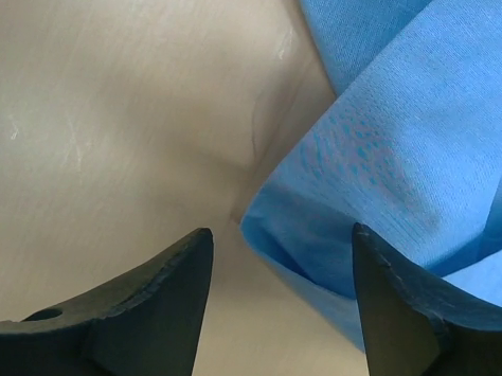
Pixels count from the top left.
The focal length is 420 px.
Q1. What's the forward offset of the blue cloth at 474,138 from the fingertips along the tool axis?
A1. 0.022 m.

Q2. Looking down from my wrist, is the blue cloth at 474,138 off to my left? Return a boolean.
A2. False

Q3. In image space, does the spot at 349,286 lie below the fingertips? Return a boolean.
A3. True.

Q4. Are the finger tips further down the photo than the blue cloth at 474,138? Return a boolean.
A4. True.

